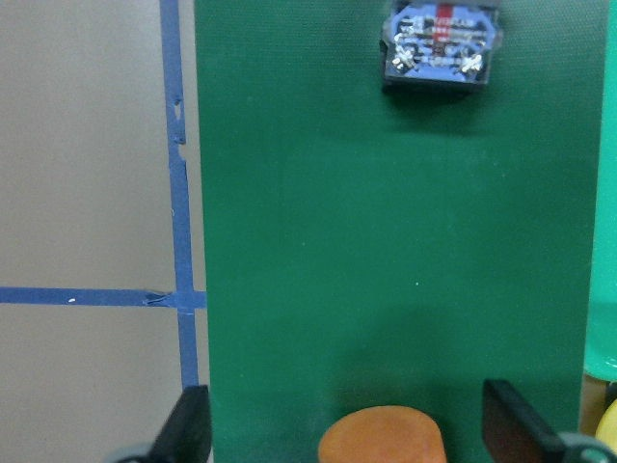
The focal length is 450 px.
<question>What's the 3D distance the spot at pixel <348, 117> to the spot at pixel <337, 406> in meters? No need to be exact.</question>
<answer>Approximately 0.11 m</answer>
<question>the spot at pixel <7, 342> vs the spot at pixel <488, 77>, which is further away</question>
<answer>The spot at pixel <7, 342></answer>
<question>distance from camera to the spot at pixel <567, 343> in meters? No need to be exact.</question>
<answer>Approximately 0.17 m</answer>
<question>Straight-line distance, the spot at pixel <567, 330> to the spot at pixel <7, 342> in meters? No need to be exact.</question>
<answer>Approximately 0.30 m</answer>
